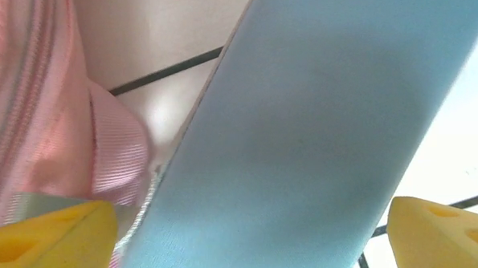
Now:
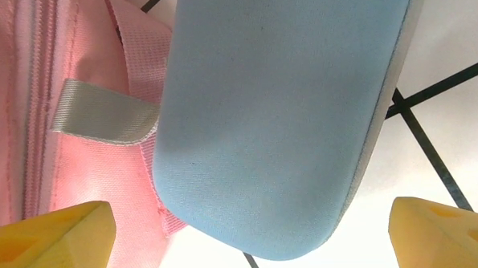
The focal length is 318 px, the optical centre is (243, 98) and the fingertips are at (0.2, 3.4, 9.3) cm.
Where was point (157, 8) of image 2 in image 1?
[133, 94]
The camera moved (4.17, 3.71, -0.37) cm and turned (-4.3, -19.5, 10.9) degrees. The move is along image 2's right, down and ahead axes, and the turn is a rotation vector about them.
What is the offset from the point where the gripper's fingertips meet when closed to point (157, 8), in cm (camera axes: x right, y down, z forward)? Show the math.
Match in image 1: (133, 94)
Lens distortion: small
Corrected for the turn = (133, 94) rotated by (4.3, 19.5, -10.9) degrees = (244, 81)
Parallax in x = 244 - 157 = 87 px
Pixels from centre = 244 - 243 = 1 px
Depth = (focal length * move right - pixels from centre * move ahead) / parallax = (318 * 4.17 - 1 * (-0.37)) / 87 = (1326.06 - (-0.37)) / 87 = 1326.43 / 87 = 15.2 cm
Right of the camera = (x - centre x) * depth / focal length = (157 - 243) * 15.2 / 318 = -4.1 cm
Down from the camera = (y - centre y) * depth / focal length = (8 - 98) * 15.2 / 318 = -4.3 cm
Offset = (right, down, depth) - fingertips = (-4.1, -4.3, 15.2) - (0.2, 3.4, 9.3) = (-4.3, -7.7, 5.9) cm
Between the fingers? no
